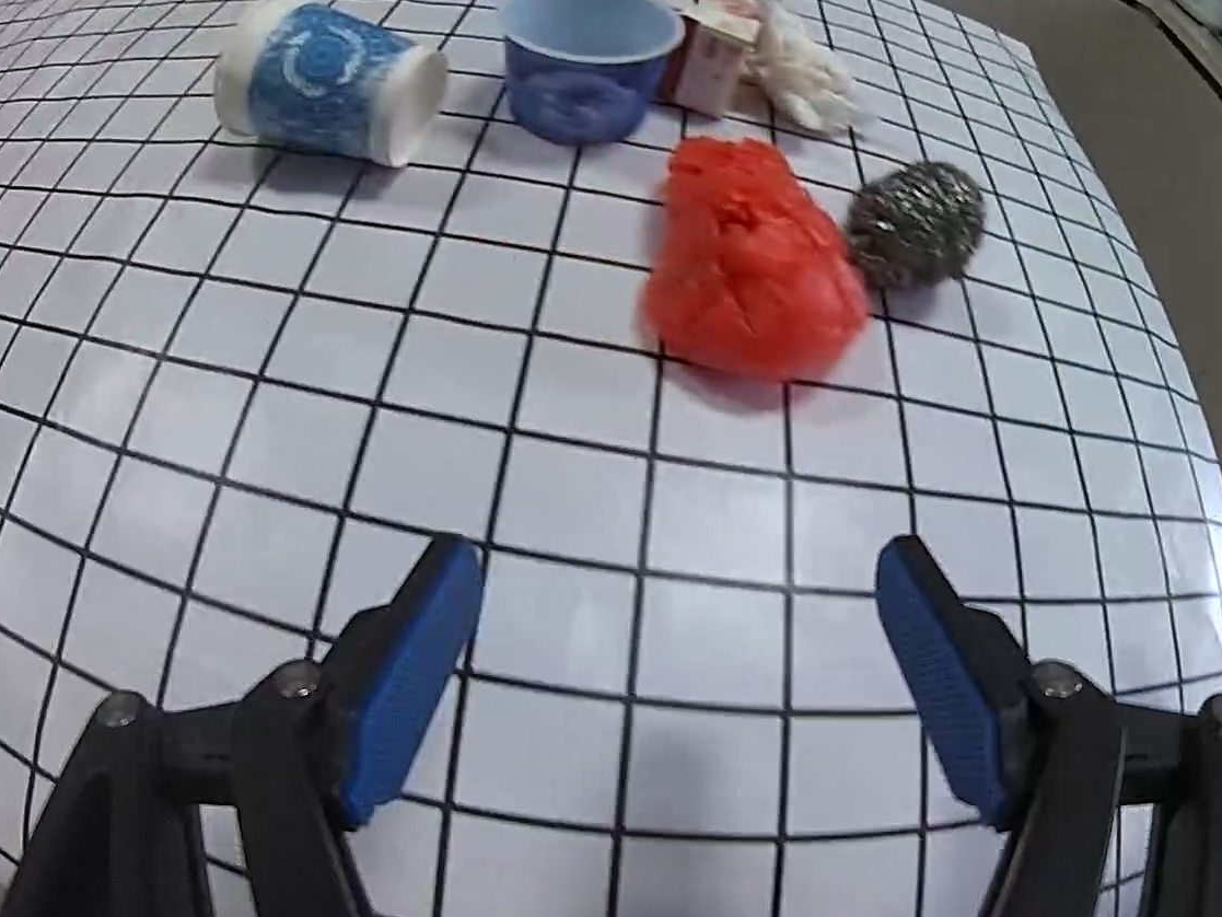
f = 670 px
To place the blue bowl at pixel (594, 80) at the paper cup, the robot would have to move it horizontally to the left in the image.
Horizontally in the image, the paper cup is, relative to the red plastic bag at pixel (753, 288), to the left.
the on-screen vertical direction for getting the red plastic bag at pixel (753, 288) to the paper cup is up
Looking at the image, the red plastic bag at pixel (753, 288) is positioned relative to the blue bowl at pixel (594, 80) in this vertical direction: down.
